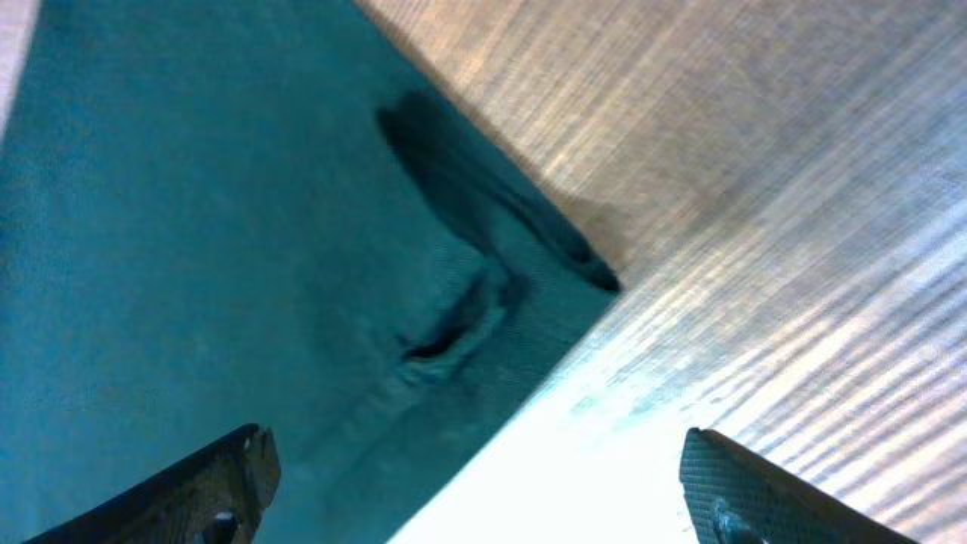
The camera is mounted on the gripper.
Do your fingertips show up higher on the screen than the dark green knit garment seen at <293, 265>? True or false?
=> False.
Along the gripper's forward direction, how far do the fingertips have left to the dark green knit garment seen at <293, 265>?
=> 105 mm forward.
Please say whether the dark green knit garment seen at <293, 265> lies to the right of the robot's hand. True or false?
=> False
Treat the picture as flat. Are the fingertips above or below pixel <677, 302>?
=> Below.
